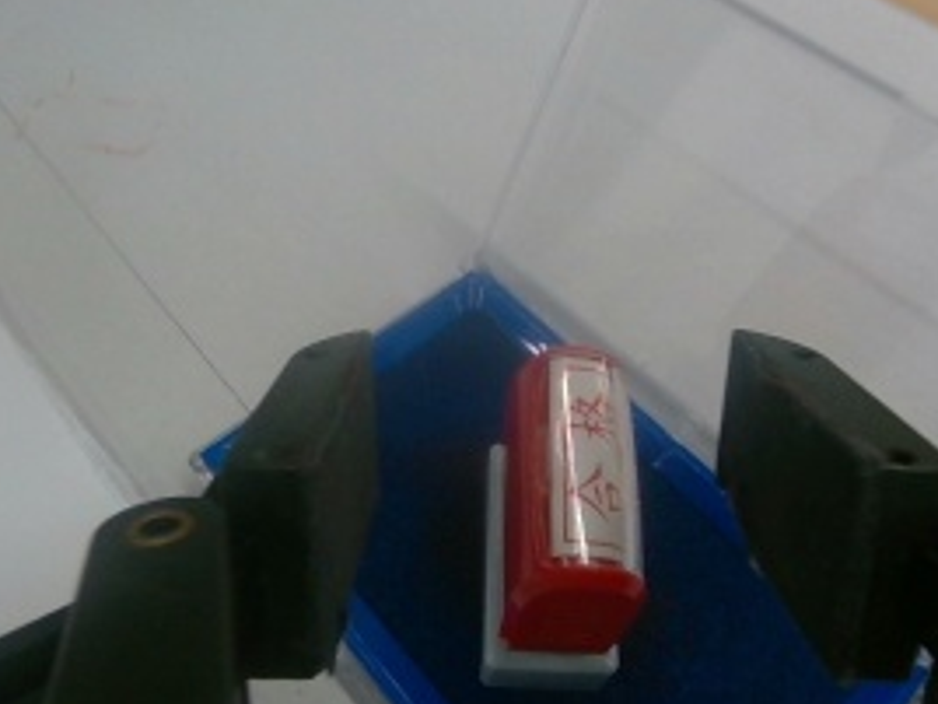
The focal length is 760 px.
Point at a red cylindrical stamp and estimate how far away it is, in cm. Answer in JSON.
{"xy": [572, 527], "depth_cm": 11.6}
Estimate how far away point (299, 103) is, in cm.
25.6
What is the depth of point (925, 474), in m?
0.07
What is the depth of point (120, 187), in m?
0.23
